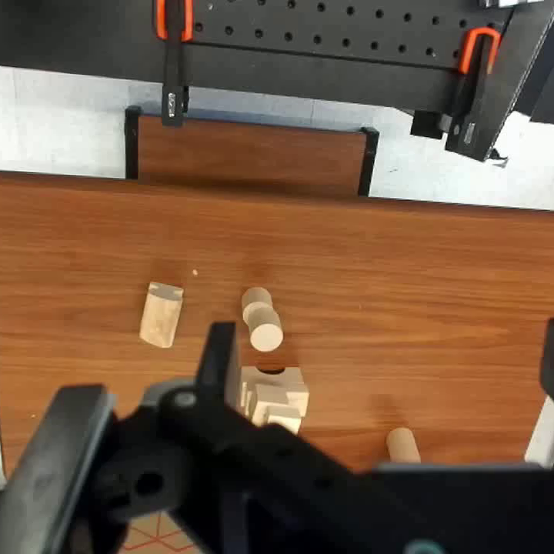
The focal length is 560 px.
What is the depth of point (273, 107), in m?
1.198
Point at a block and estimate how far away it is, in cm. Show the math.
Pixel: (162, 302)
Opposite edges: (154, 345), (167, 285)
Size in the image = sqrt((167 - 154)^2 + (345 - 285)^2) = 61 px
Real size: about 5.8 cm
Distance = focal length * real size / size in the image = 560 * 5.8 / 61 = 53.2 cm
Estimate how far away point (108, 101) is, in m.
1.171
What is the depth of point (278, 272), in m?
0.542
